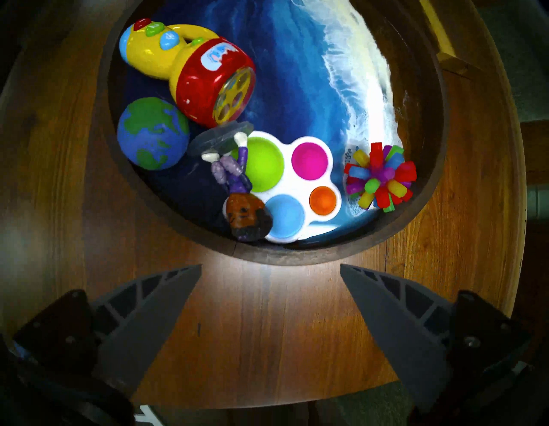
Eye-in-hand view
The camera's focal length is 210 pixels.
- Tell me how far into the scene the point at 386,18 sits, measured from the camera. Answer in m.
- roughly 0.250 m
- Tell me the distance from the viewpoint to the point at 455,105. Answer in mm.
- roughly 292 mm
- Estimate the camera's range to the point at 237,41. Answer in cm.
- roughly 22.4 cm
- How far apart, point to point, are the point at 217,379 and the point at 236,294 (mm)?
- roughly 123 mm
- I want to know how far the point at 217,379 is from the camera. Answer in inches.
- roughly 9.5 in
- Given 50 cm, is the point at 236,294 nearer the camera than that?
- yes
